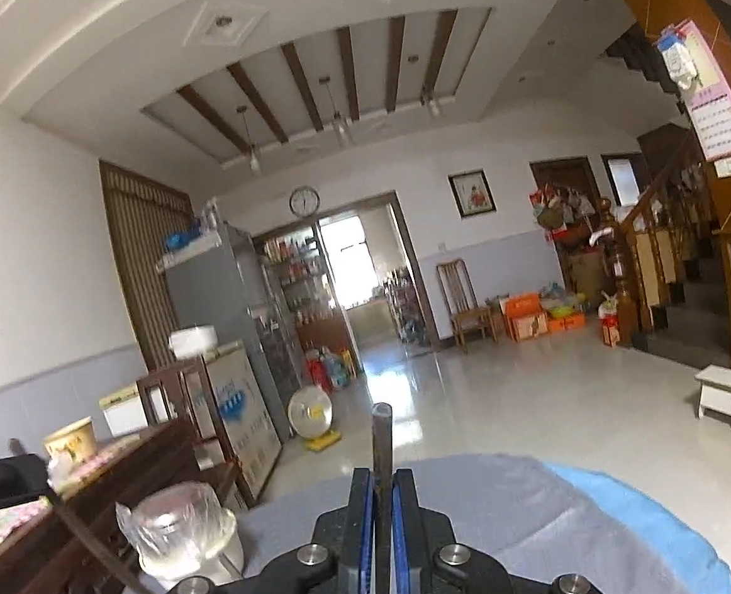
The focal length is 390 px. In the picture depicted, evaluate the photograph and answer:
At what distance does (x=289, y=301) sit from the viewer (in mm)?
4630

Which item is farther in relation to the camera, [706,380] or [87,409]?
[87,409]

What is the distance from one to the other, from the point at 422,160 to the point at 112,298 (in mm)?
3729

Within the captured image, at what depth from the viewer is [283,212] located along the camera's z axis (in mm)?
4619

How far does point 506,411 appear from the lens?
2.285 metres

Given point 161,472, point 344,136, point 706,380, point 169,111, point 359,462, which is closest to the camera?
point 161,472

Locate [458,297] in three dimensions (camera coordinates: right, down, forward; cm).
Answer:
(110.9, -0.7, 455.3)

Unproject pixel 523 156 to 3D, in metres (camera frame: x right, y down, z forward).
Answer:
(1.980, -1.900, 4.524)

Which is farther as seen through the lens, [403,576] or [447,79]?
[447,79]

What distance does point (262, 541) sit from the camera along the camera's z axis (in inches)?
21.84

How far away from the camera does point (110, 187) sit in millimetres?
2407

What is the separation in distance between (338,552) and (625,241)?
3.164 m

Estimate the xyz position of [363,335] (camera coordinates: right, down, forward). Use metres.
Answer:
(-0.020, 0.496, 5.042)

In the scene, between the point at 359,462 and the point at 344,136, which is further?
the point at 344,136

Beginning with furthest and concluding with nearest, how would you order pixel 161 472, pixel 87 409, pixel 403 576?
pixel 87 409 > pixel 161 472 > pixel 403 576

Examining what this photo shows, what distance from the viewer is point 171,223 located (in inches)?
130.83

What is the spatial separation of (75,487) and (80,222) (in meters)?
2.163

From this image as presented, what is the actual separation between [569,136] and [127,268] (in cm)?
526.8

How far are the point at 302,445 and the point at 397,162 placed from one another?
135.72 inches

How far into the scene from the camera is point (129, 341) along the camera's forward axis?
2211 mm

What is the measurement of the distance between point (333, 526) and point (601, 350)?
3321 millimetres

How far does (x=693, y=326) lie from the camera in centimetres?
196.0

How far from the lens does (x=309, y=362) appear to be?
4213 millimetres
